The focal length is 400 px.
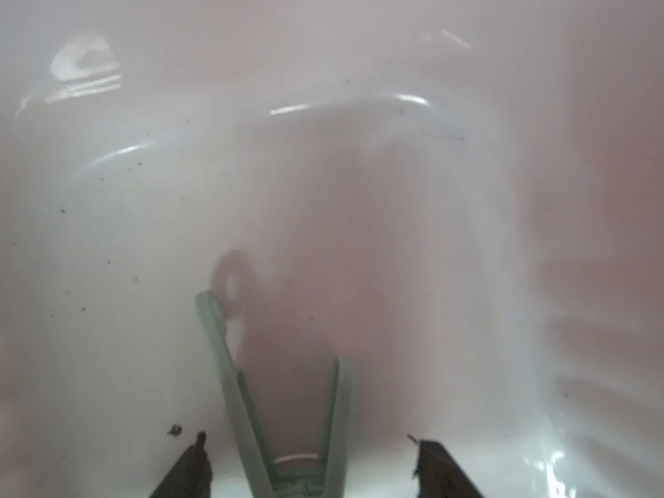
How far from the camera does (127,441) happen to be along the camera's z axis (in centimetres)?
10.3

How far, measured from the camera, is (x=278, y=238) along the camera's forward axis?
0.108m

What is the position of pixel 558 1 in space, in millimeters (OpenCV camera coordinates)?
(37, -38, 67)

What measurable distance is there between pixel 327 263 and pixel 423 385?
0.139 feet

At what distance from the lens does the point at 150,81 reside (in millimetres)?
77

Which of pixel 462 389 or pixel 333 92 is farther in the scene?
pixel 462 389

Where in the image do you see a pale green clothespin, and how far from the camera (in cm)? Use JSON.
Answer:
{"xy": [240, 387], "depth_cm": 10.5}

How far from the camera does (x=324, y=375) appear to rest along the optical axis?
0.110 m

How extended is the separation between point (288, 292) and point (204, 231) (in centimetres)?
2.7

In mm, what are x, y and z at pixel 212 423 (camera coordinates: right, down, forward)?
(-32, 44, 107)

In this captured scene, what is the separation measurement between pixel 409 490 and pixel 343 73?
0.348 ft

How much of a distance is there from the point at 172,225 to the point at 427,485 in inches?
3.39

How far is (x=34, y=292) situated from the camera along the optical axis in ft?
0.320

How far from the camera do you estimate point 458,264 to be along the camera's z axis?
0.113 m

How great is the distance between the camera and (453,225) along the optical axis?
0.112 meters

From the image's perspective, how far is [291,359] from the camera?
10.9 cm
